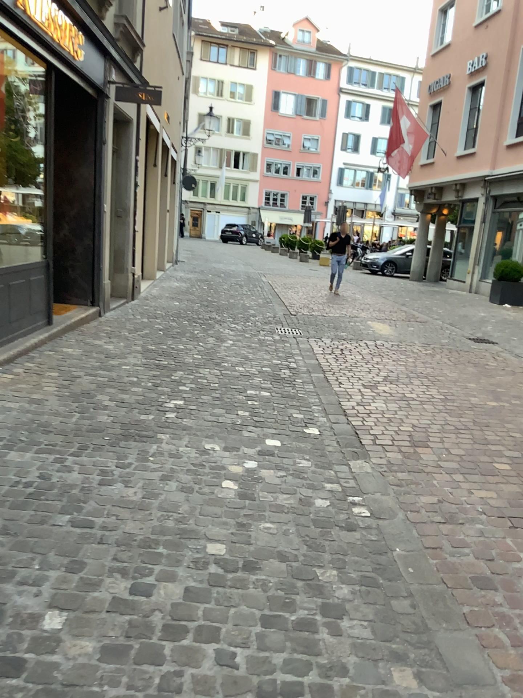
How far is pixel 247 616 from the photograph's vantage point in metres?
2.00

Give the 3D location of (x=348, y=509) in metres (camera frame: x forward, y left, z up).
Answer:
(2.88, -0.44, -0.84)

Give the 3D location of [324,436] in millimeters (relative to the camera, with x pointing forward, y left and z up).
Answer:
(3895, -429, -640)

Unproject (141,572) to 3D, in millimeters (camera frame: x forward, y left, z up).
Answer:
(2172, 447, -869)

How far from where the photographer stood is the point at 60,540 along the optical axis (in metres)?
2.32

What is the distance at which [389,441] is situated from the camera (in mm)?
3863

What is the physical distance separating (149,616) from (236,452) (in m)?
1.56

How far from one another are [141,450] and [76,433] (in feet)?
1.43

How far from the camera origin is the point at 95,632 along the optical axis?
6.01 ft

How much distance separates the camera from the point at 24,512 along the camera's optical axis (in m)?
2.49

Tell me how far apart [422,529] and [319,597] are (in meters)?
0.81

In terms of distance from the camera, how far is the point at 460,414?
14.6 feet

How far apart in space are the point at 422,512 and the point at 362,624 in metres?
1.00

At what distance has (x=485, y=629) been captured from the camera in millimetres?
2053

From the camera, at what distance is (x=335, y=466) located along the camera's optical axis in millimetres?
3410

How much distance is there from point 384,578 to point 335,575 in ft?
0.66

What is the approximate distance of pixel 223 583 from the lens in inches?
85.4

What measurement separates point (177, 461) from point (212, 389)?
57.5 inches
